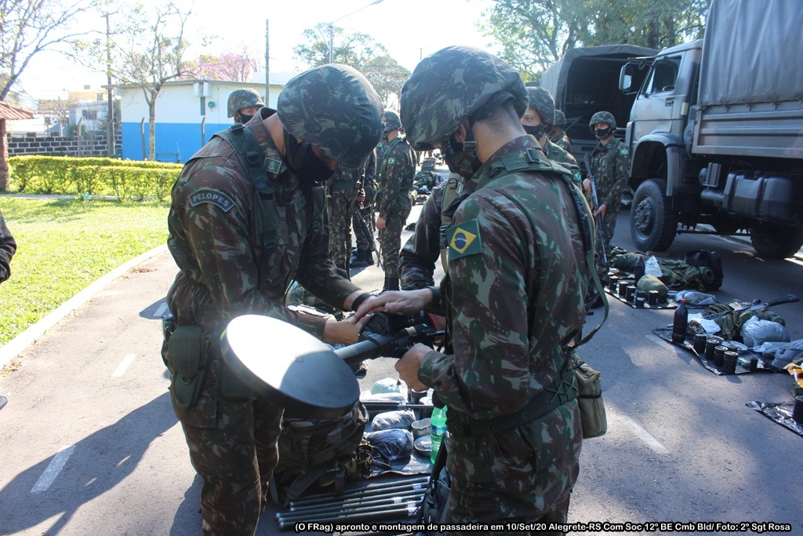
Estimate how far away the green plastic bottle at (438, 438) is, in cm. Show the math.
Opposite edges: (434, 407), (434, 464)
Real span ≈ 34.3 cm
Span in pixels = 464 − 407 = 57 px
Focal length ≈ 600 px
Distance = focal length × real span ÷ span in pixels = 600 × 34.3 ÷ 57 = 361.1 cm
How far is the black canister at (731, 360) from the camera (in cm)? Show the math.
Opposite edges: (731, 350), (728, 374)
Real span ≈ 20.6 cm
Span in pixels = √((731 − 728)² + (374 − 350)²) = 24 px
Distance = focal length × real span ÷ span in pixels = 600 × 20.6 ÷ 24 = 515.0 cm
